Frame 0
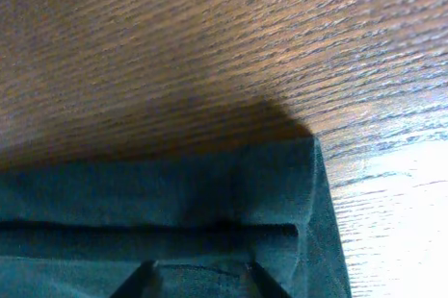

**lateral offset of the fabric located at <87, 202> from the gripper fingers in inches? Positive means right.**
-1.7

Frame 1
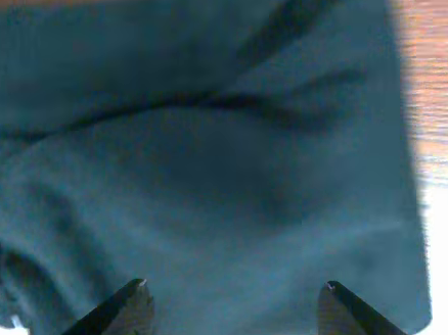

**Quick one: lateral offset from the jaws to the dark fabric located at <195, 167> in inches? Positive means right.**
-0.7

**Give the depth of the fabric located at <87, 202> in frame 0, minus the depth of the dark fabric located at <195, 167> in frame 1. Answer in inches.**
-1.1

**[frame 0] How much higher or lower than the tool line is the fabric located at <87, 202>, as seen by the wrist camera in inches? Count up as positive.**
0.3

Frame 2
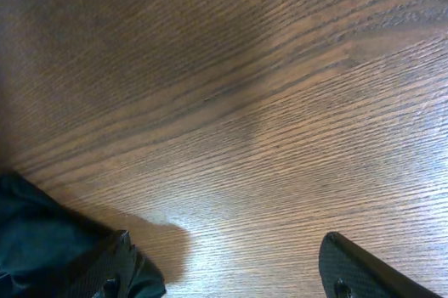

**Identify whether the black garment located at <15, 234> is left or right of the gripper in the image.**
left

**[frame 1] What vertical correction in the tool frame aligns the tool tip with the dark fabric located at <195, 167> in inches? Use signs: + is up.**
0.5

